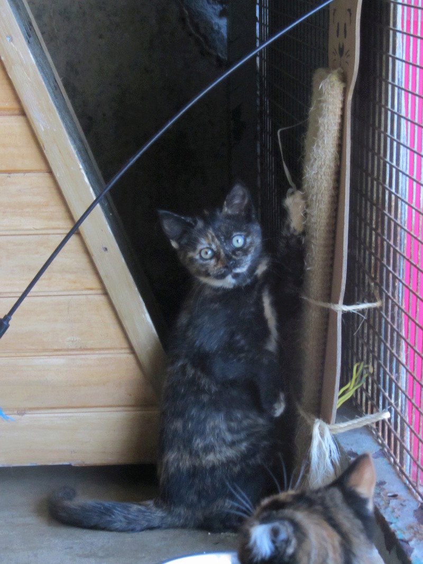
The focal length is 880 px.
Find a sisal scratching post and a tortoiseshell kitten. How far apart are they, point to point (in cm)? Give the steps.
Sisal scratching post: at (319, 246), depth ≈ 78.1 cm
Tortoiseshell kitten: at (219, 376), depth ≈ 83.8 cm
Difference across the image ≈ 15.0 cm
Depth difference = 83.8 - 78.1 = 5.7 cm
Distance = √(difference across the image² + depth difference²) = √(15.0² + 5.7²) = 16.0 cm
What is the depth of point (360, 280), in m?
0.823
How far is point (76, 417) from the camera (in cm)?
90.3
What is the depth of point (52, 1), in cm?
111.6
